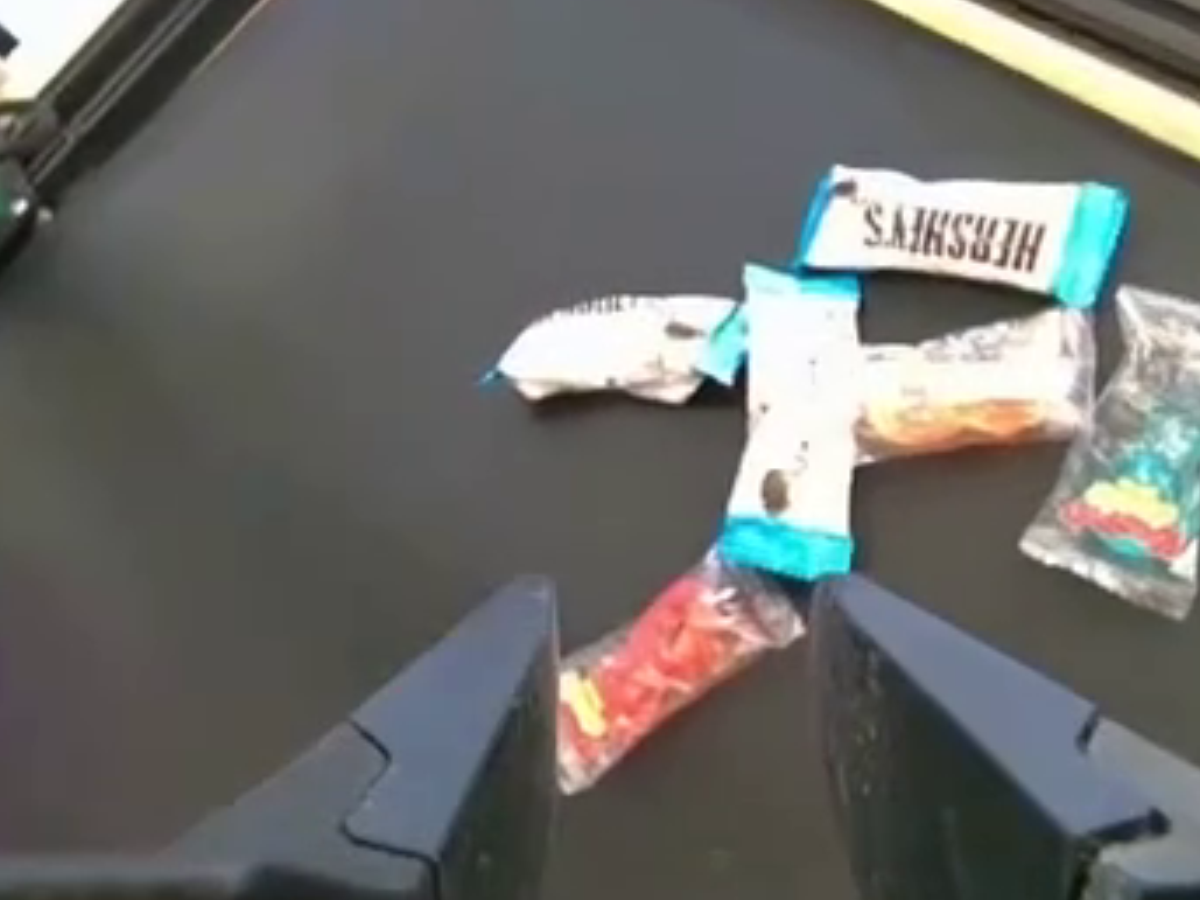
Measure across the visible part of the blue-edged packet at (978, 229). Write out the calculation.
True size: about 8.8 cm
Opposite edges: (811, 206), (1115, 249)
Apparent size = sqrt((1115 - 811)^2 + (249 - 206)^2) = 307 px
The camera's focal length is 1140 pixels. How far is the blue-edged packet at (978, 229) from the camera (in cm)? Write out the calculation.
Distance = focal length * true size / apparent size = 1140 * 8.8 / 307 = 32.7 cm
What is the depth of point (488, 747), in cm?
6.9
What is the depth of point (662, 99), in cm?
40.6
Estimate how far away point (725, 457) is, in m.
0.331
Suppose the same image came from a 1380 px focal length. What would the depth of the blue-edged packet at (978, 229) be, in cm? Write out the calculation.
Distance = focal length * true size / apparent size = 1380 * 8.8 / 307 = 39.6 cm
